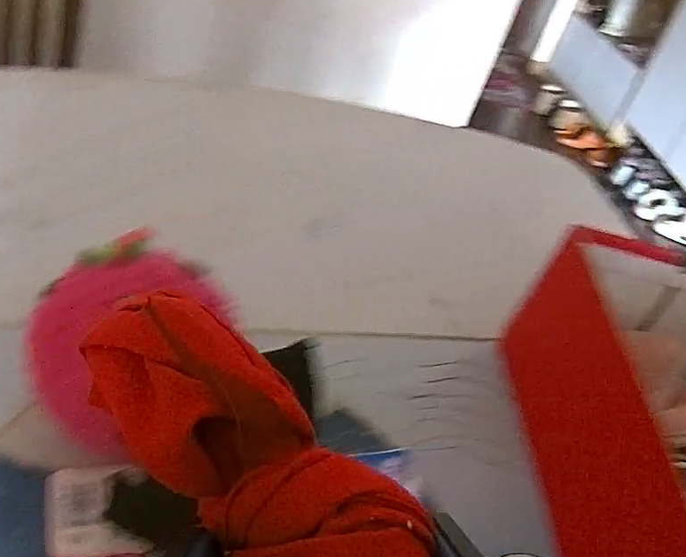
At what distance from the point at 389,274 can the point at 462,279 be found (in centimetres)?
5.8

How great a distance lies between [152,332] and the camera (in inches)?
5.44

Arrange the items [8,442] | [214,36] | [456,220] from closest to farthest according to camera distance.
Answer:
[8,442] → [456,220] → [214,36]

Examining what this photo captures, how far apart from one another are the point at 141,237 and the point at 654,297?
317mm

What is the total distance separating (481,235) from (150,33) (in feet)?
2.988

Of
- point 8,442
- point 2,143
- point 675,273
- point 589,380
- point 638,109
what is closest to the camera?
point 8,442

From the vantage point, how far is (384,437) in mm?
360

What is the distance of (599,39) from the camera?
105.81 inches

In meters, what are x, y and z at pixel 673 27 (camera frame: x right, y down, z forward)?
(1.293, -1.028, 2.272)

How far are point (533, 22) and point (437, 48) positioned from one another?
1.985 metres

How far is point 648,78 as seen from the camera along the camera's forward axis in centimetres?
242.2

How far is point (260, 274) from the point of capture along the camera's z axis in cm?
42.9

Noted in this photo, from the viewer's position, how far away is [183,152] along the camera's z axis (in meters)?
0.503

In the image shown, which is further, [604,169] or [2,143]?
[604,169]

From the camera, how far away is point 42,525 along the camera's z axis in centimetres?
26.6

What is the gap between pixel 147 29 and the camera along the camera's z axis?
1173mm

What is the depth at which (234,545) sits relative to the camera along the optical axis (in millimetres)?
127

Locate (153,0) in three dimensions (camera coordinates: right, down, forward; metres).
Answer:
(-0.344, -0.529, 1.134)

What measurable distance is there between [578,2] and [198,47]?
2.289 meters

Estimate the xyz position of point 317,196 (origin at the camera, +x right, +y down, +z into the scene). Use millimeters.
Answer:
(-19, -63, 508)

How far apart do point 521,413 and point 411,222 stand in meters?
0.185

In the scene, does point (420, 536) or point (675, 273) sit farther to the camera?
point (675, 273)

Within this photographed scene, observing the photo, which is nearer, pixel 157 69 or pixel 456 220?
pixel 456 220
